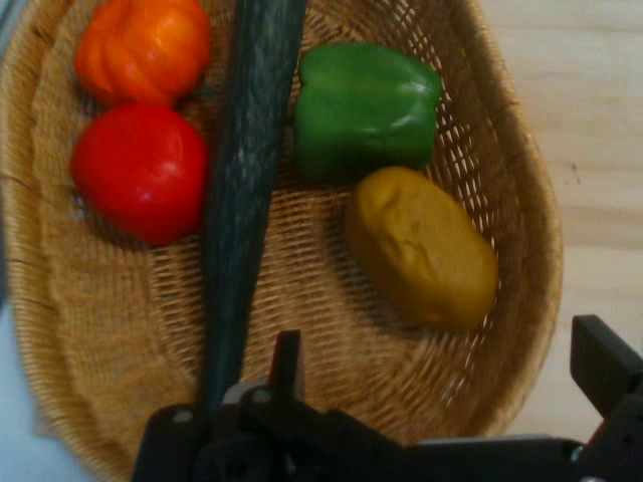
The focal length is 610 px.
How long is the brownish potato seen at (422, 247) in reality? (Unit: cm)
9.3 centimetres
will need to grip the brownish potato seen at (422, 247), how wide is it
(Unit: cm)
6.1 centimetres
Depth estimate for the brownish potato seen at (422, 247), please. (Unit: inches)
11.6 inches
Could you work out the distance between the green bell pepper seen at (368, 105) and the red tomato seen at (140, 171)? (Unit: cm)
12.4 centimetres
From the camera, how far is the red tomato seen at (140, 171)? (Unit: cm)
32.1 centimetres
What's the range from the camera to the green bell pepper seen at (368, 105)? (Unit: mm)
316 millimetres
